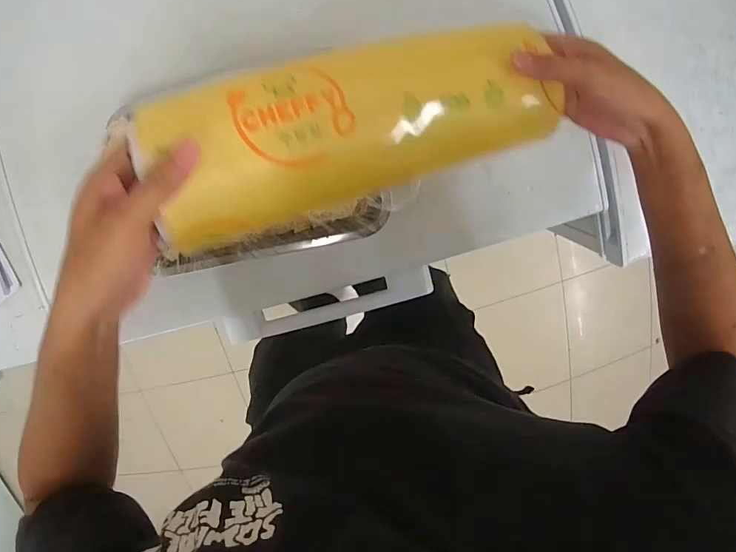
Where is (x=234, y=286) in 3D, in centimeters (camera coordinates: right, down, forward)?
(-16.9, 1.3, 56.0)

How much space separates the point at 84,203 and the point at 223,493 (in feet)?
0.66

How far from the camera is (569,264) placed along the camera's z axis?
1.49 meters

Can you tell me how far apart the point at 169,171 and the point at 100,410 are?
19.8 cm

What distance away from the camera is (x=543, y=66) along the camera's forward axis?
0.27 meters

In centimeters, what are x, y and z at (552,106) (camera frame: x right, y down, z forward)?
(14.5, -12.5, 30.9)

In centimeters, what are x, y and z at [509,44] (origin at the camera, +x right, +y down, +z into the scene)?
(11.3, -16.9, 29.8)

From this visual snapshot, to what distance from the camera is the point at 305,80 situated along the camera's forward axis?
0.857 ft

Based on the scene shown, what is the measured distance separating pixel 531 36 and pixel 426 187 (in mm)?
248

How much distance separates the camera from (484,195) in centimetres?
53.5

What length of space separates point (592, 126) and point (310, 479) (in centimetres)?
37.4

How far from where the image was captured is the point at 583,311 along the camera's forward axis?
1.52 meters

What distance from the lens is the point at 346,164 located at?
0.28 meters

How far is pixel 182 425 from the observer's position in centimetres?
165.3

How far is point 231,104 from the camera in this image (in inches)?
9.81

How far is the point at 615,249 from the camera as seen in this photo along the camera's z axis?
2.000ft
